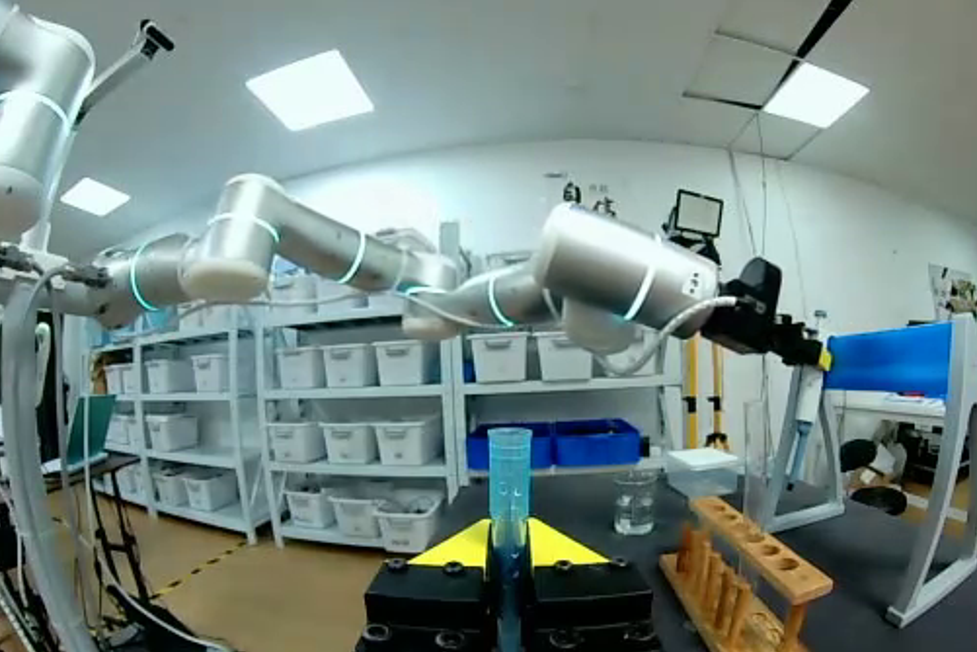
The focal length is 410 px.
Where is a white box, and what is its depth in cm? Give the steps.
Location: (496, 352)
Endpoints: (472, 357), (525, 357)
Apparent size = 525 - 472 = 53 px
Actual size ~ 25.4 cm
Depth = focal length * actual size / apparent size = 410 * 25.4 / 53 = 196.5 cm
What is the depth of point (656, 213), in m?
2.517
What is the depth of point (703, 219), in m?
1.755
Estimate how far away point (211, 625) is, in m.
1.148
